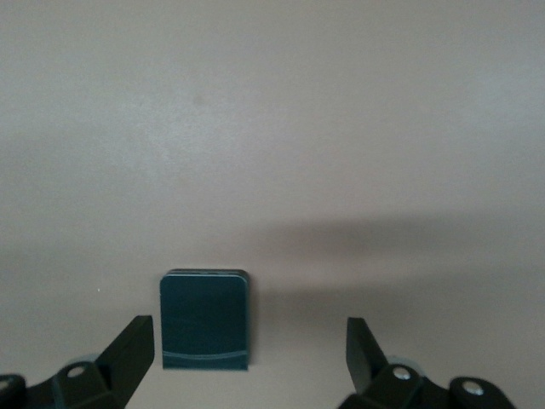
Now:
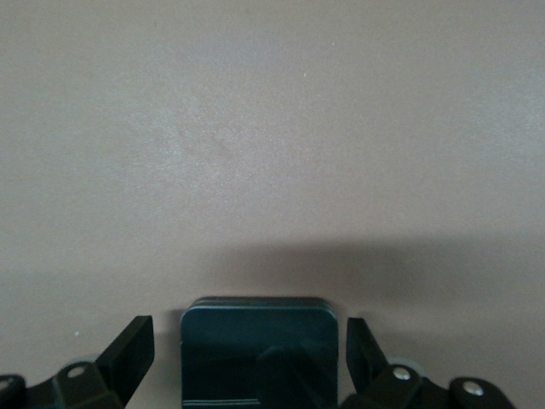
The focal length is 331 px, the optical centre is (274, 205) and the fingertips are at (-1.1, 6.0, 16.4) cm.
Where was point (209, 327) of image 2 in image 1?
[186, 290]
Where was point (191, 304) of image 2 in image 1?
[167, 272]
